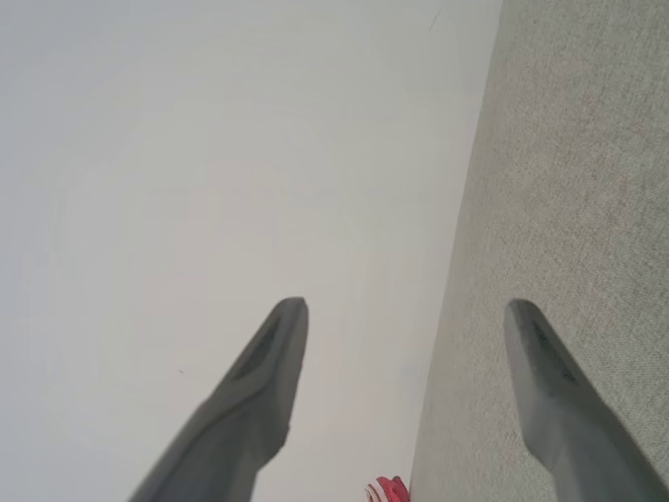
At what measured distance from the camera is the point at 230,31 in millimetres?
521

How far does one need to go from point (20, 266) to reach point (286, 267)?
1.071 feet

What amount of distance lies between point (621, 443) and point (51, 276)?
2.397 feet

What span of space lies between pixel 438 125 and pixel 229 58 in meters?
0.240

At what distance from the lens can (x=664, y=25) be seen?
14.3cm

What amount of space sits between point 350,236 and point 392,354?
0.708 feet

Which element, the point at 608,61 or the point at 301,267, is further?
the point at 301,267

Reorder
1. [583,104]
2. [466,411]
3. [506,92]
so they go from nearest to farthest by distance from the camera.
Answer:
1. [583,104]
2. [506,92]
3. [466,411]

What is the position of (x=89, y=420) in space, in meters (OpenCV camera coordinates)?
(-0.368, 0.256, 0.822)

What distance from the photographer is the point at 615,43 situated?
17.0 cm

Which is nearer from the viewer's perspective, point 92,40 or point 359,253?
point 92,40

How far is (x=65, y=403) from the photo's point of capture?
31.59 inches

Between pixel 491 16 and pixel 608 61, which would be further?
pixel 491 16

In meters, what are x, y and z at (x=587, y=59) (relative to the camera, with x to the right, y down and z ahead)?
(0.103, -0.078, 0.189)

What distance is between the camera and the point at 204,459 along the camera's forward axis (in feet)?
0.246

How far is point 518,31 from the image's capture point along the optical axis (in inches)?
10.86

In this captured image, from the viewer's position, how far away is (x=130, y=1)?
50.7 cm

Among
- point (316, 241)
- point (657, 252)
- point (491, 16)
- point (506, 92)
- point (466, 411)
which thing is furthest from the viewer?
point (316, 241)

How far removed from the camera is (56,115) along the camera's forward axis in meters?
0.571

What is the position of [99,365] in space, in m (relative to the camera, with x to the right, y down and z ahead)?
(-0.329, 0.161, 0.763)

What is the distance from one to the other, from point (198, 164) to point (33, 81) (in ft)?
0.596

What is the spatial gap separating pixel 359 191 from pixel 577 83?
16.77 inches

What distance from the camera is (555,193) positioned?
0.212 meters
